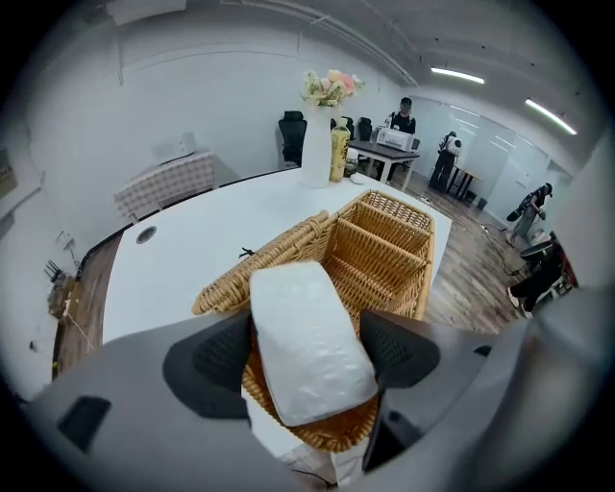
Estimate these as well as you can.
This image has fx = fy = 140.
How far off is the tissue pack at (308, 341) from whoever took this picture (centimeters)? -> I'd estimate 6.2 cm.
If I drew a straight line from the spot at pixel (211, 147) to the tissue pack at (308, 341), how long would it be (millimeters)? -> Approximately 2537 mm.
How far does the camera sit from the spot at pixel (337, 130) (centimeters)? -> Somewhere near 37.3 cm.
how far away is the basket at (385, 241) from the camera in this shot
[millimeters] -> The camera is 151 mm from the basket at (385, 241).
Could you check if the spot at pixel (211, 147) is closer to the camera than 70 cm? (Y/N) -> N
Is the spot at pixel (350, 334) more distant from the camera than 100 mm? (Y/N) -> N
